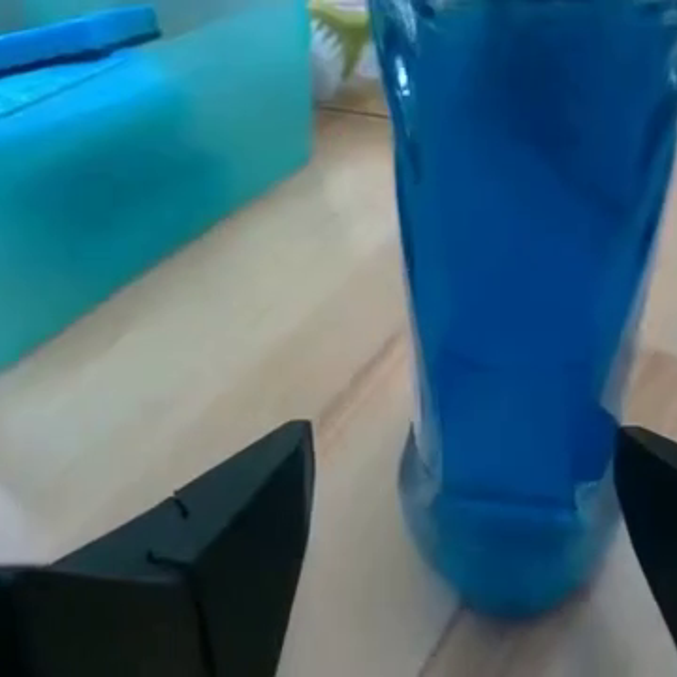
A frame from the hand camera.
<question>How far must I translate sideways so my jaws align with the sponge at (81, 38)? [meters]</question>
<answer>Around 0.147 m to the left.</answer>
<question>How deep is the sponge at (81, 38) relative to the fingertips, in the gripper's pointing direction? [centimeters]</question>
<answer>Looks like 17.7 cm.</answer>
